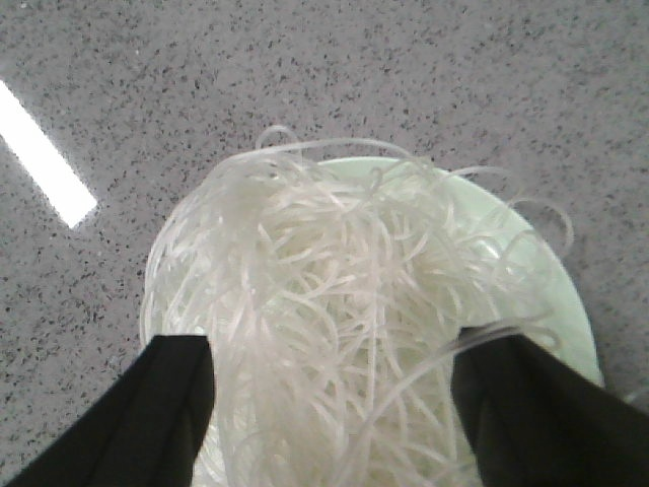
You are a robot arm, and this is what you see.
- How far back from the lens is point column 210, row 299?
A: 398 millimetres
B: 816 millimetres
C: 194 millimetres
D: 1671 millimetres
- C
- Depth comparison between point column 427, row 74 and point column 598, row 251: which is farther?
A: point column 598, row 251
B: point column 427, row 74
- B
- Based on this photo, what's the distance between point column 552, row 74 and point column 313, row 275?
A: 250 millimetres
B: 166 millimetres
- B
- Distance of point column 552, row 74 from camera < 450 millimetres?
A: Yes
B: No
- A
